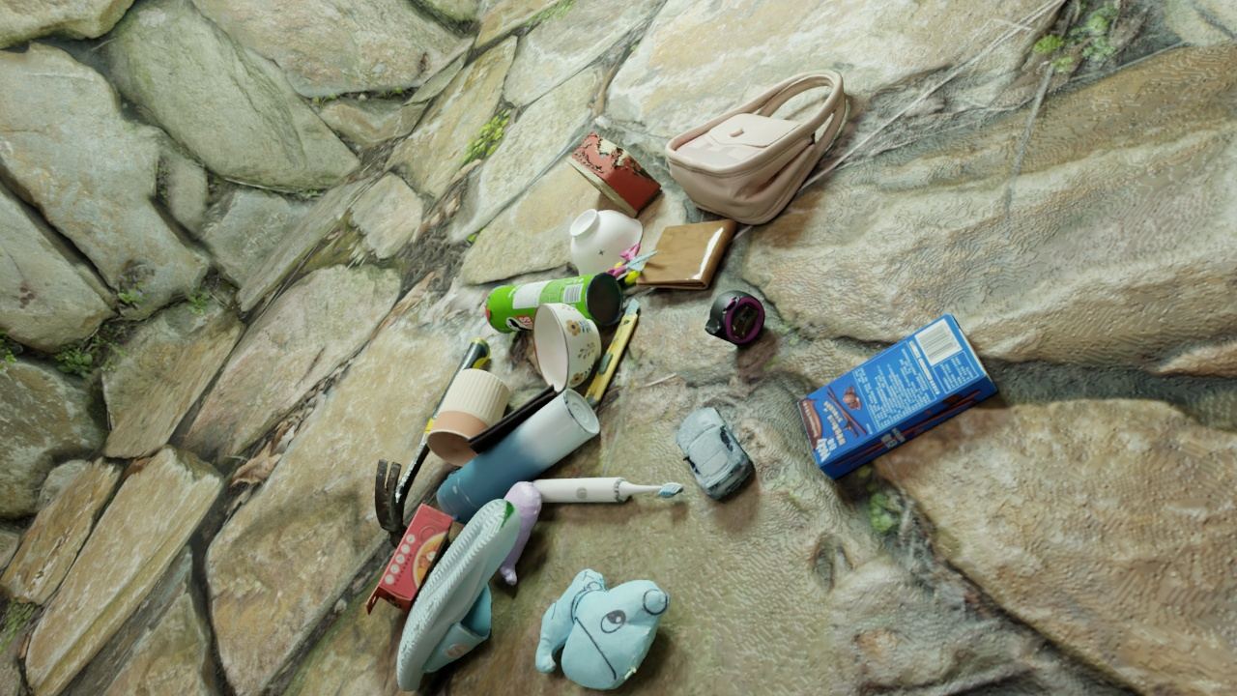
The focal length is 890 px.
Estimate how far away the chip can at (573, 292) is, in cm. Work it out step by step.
Edge pixels: (484, 314), (623, 295)
Actual size across the line of sight ≈ 19.4 cm
Size in pixels = √((623 - 484)² + (314 - 295)²) = 140 px
Depth = focal length × actual size / size in pixels = 890 × 19.4 / 140 = 123.3 cm
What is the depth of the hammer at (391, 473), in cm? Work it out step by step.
Edge pixels: (474, 338), (382, 529)
Actual size across the line of sight ≈ 29.1 cm
Size in pixels = √((474 - 382)² + (529 - 338)²) = 212 px
Depth = focal length × actual size / size in pixels = 890 × 29.1 / 212 = 122.2 cm
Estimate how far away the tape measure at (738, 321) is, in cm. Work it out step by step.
Edge pixels: (711, 306), (762, 328)
Actual size across the line of sight ≈ 6.0 cm
Size in pixels = √((762 - 711)² + (328 - 306)²) = 56 px
Depth = focal length × actual size / size in pixels = 890 × 6.0 / 56 = 95.4 cm
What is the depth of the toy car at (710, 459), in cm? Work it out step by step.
Edge pixels: (687, 416), (736, 489)
Actual size across the line of sight ≈ 8.6 cm
Size in pixels = √((736 - 687)² + (489 - 416)²) = 88 px
Depth = focal length × actual size / size in pixels = 890 × 8.6 / 88 = 87.0 cm
